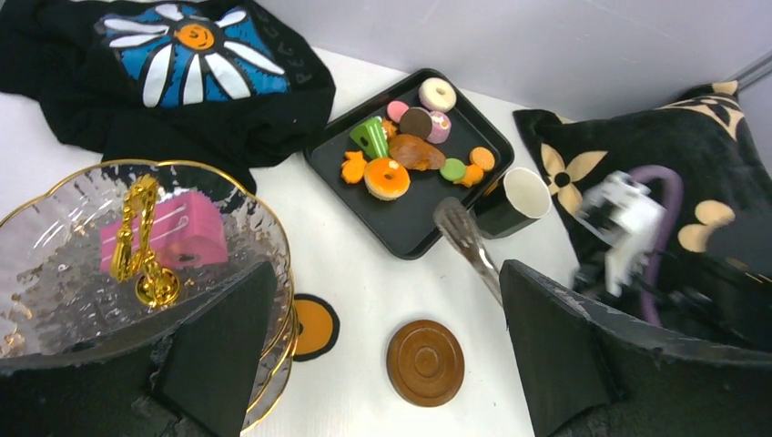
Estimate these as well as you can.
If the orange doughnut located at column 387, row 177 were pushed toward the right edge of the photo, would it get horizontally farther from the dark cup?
no
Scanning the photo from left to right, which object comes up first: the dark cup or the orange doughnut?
the orange doughnut
